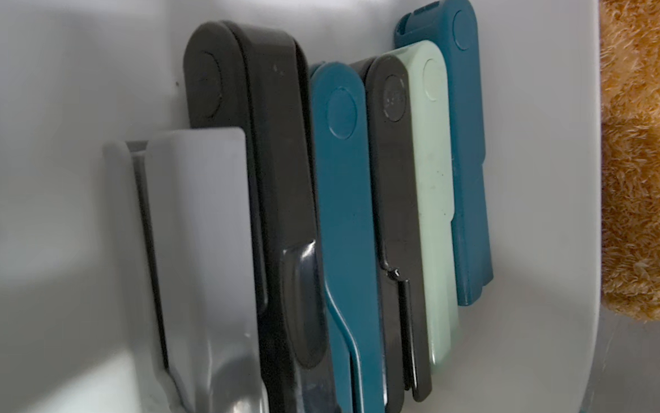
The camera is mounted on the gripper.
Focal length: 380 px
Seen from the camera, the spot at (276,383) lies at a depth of 10.4 cm.
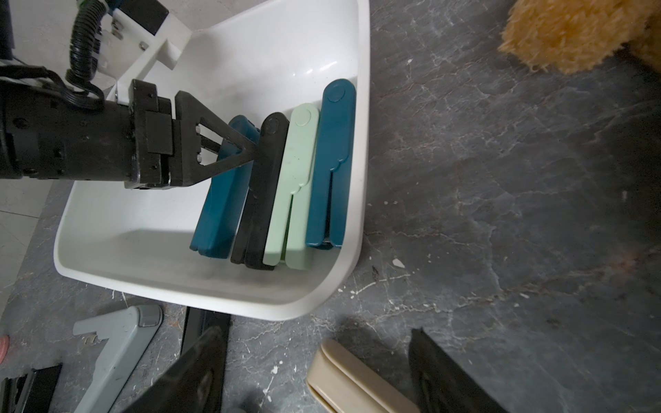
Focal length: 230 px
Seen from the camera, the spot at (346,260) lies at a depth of 12.2 cm.
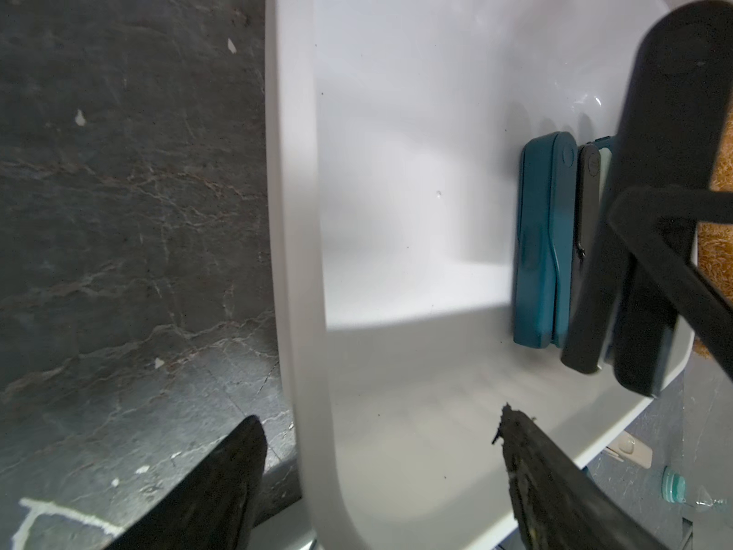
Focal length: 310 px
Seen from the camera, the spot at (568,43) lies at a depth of 21.7 cm.
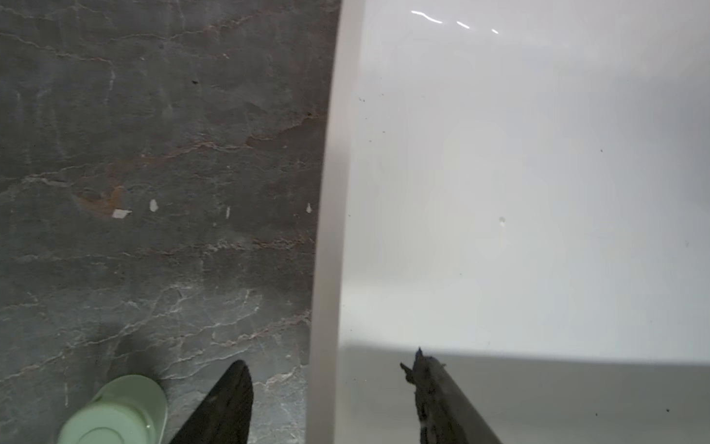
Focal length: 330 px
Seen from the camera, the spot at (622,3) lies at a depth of 17.4 cm.
